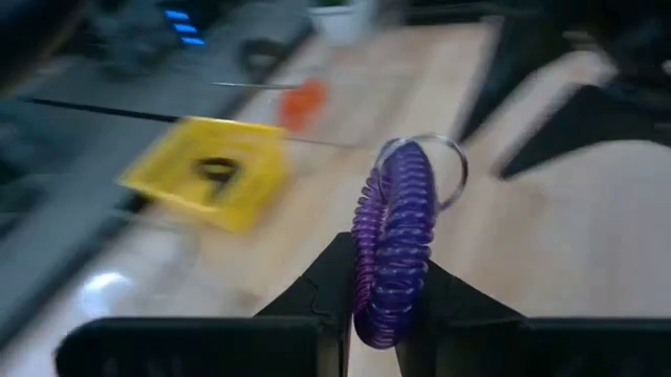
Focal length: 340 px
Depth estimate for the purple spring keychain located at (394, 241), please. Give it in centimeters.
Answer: about 7.3 centimeters
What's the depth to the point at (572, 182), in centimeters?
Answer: about 27.7 centimeters
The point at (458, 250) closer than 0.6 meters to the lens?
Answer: yep
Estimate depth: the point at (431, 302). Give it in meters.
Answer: about 0.066 meters
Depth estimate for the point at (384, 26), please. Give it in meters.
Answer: about 0.568 meters
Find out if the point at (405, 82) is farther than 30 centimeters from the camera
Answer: yep
